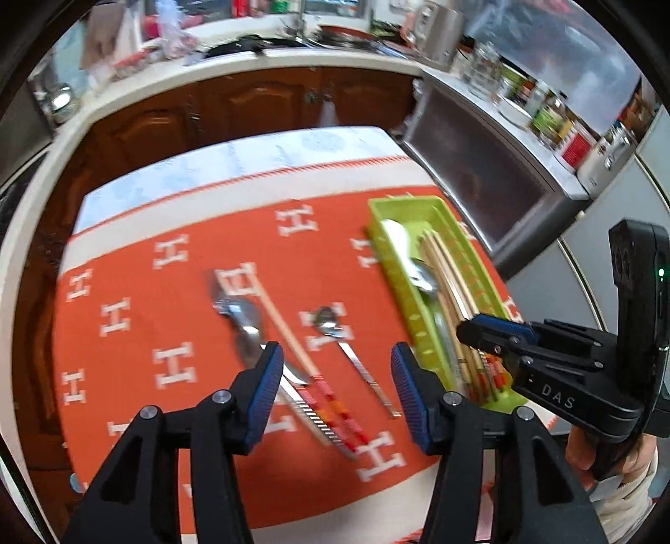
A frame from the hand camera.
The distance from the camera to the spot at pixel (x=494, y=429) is 6 centimetres.
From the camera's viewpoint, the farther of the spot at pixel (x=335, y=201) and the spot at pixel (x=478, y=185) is the spot at pixel (x=478, y=185).
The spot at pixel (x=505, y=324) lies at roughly 16 centimetres from the camera.
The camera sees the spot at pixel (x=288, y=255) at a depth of 31 centimetres.
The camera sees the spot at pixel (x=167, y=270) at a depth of 27 centimetres.
